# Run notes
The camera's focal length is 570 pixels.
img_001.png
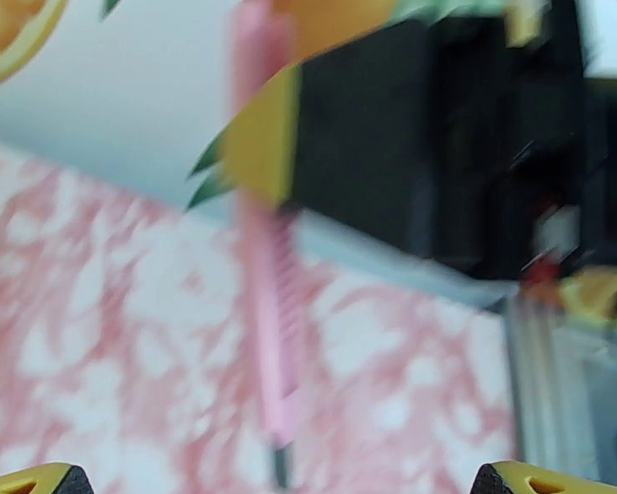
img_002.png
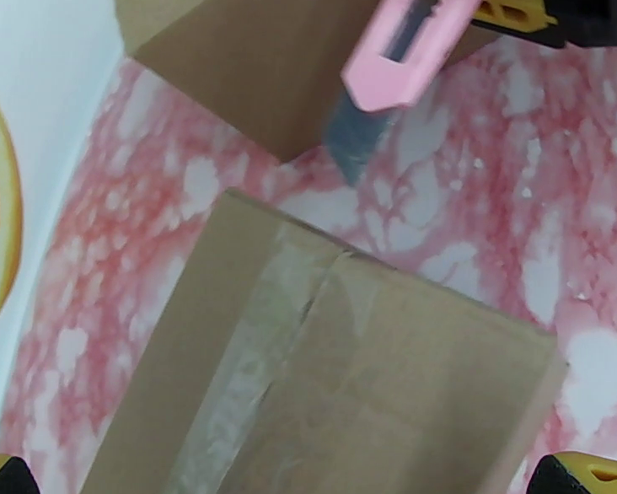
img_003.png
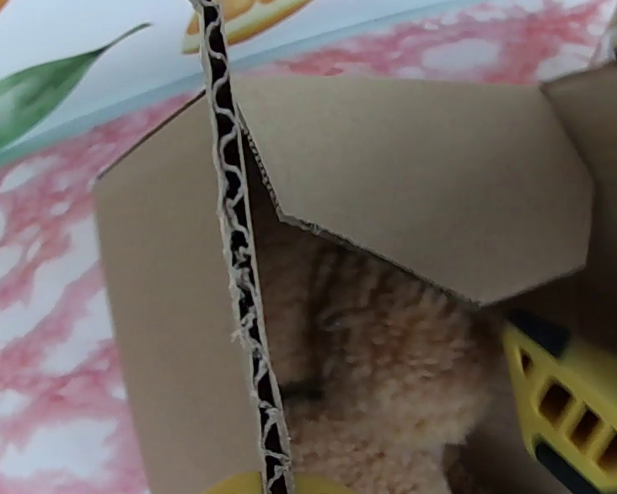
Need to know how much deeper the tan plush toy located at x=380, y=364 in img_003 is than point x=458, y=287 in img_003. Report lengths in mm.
~42 mm
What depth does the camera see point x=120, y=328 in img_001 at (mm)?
~388 mm
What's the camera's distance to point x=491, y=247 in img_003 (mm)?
~130 mm
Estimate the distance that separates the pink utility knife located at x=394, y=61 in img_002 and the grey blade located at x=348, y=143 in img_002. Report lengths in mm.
~29 mm
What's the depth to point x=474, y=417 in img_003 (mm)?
~164 mm
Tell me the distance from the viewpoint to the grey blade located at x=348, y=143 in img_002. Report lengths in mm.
~171 mm
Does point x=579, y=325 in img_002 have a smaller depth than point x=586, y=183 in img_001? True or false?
False
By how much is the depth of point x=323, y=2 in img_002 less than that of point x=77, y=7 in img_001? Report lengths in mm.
126 mm
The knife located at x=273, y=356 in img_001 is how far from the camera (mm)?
~164 mm
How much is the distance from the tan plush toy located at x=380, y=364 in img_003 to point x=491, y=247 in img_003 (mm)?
~52 mm
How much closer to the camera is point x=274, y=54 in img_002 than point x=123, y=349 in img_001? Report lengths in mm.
78 mm
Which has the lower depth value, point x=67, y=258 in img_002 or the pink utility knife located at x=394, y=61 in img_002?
The pink utility knife located at x=394, y=61 in img_002
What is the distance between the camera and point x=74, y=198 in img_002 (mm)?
~520 mm
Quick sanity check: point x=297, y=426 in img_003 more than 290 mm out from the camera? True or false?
False
